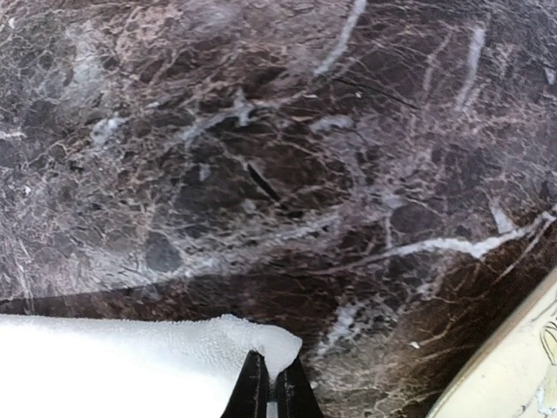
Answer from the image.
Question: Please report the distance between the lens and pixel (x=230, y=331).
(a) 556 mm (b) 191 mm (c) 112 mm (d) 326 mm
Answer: (c)

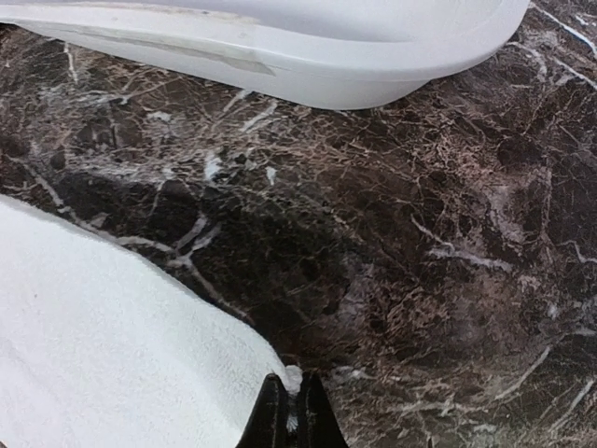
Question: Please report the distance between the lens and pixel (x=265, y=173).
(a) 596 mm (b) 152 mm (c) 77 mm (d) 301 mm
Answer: (b)

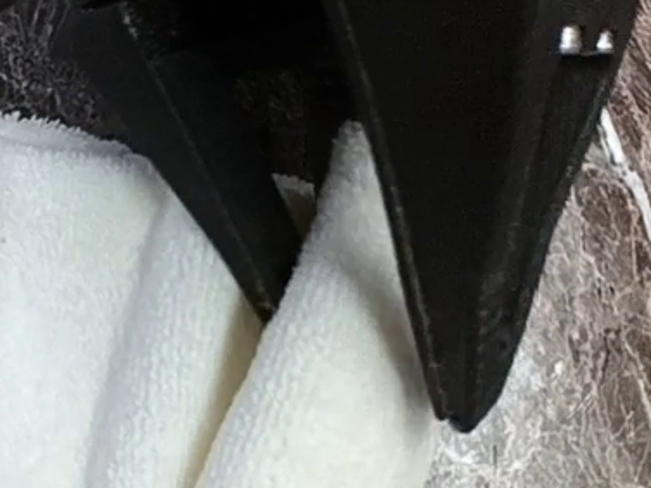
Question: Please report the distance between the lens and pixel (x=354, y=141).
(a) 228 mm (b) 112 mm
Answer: (b)

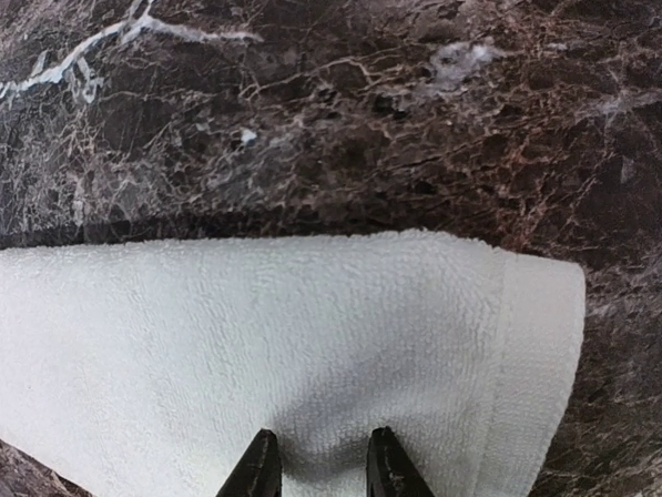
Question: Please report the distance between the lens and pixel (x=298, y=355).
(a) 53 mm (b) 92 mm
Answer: (b)

